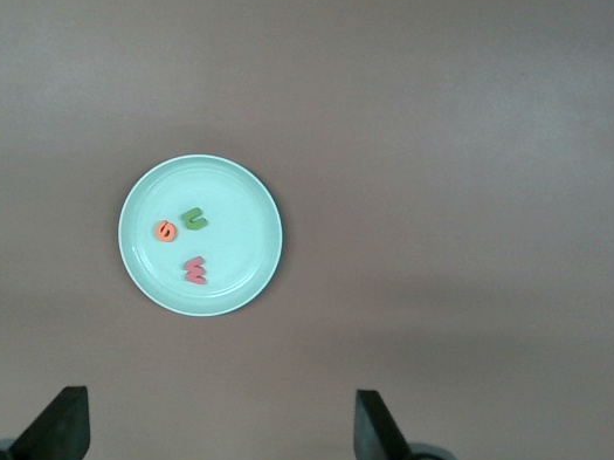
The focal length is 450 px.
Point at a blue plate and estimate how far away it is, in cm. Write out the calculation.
Location: (241, 238)
Endpoints: (118, 235), (282, 235)
Apparent size = 282 − 118 = 164 px
Real size ≈ 19.8 cm
Distance from the camera = focal length × real size / apparent size = 450 × 19.8 / 164 = 54.3 cm
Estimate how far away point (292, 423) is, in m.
0.614
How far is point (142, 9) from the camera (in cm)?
53.1
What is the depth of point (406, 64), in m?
0.535
